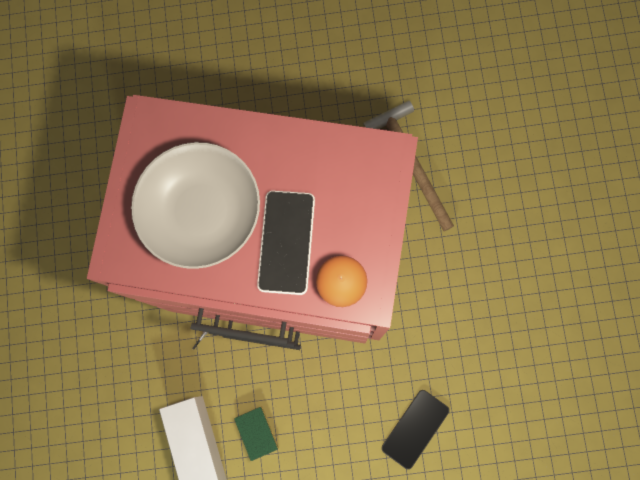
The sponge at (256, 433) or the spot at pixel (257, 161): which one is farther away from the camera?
the sponge at (256, 433)
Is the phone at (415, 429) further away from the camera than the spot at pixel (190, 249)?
yes
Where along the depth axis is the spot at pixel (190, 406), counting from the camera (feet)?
4.6 feet
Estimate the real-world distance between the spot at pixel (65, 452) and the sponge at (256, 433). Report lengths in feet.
1.3 feet
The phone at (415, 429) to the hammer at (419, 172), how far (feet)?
1.7 feet
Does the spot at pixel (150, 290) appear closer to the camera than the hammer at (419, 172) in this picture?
yes
